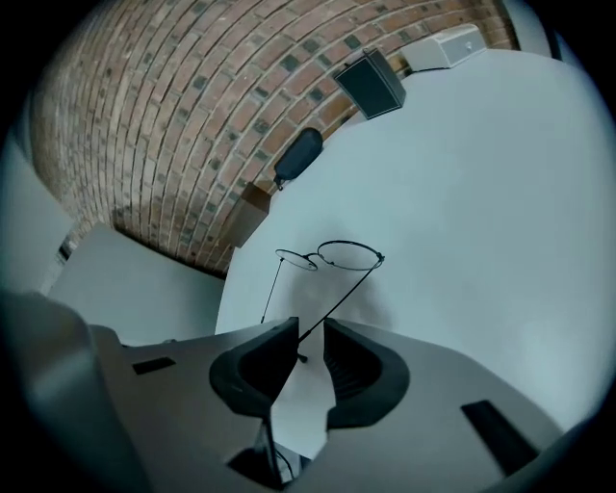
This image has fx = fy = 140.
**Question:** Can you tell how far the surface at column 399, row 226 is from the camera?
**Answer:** 13.3 cm

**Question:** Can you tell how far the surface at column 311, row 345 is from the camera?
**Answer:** 15.3 cm

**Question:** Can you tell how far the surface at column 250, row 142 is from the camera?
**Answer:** 36.8 cm

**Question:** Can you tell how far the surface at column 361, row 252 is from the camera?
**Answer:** 15.6 cm

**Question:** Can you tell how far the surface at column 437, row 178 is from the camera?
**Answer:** 11.6 cm

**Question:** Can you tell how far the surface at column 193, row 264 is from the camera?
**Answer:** 73.5 cm

